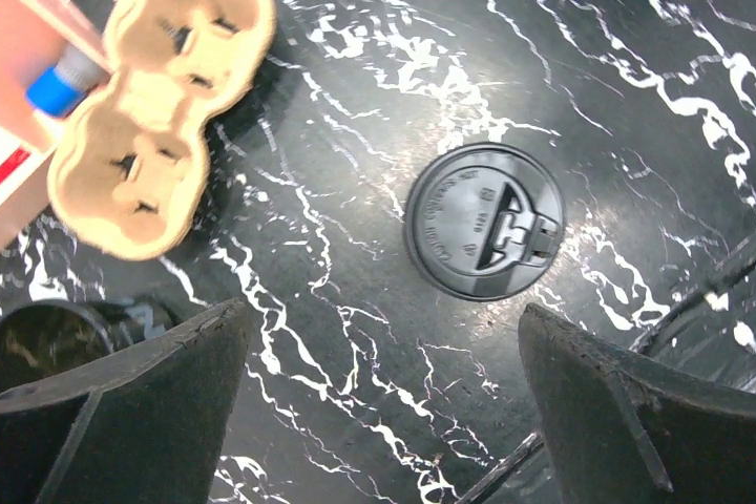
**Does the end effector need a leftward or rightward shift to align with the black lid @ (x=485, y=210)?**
right

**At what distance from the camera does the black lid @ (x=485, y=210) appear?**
approximately 9.6 inches

